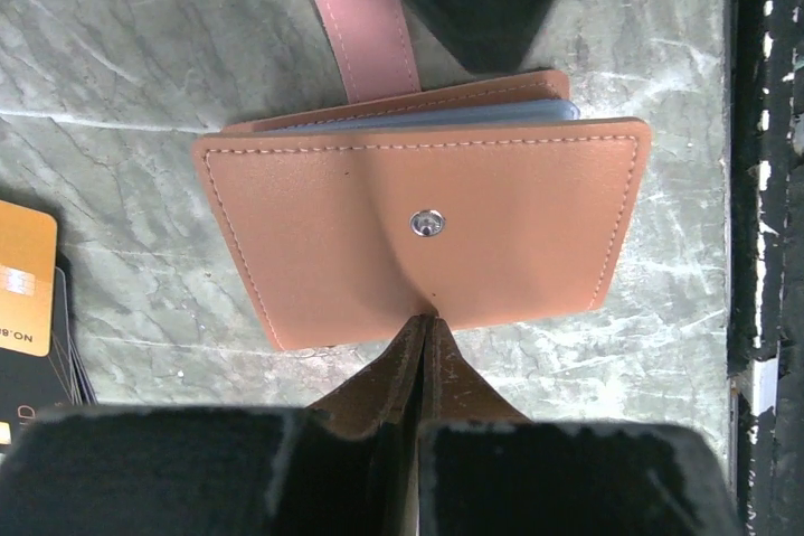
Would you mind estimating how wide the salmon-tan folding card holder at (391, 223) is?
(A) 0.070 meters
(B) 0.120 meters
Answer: A
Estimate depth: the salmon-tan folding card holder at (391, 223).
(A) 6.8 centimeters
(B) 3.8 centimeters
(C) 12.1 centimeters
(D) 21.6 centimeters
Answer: C
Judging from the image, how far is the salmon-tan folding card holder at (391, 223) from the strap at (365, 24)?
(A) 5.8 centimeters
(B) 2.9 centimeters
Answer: A
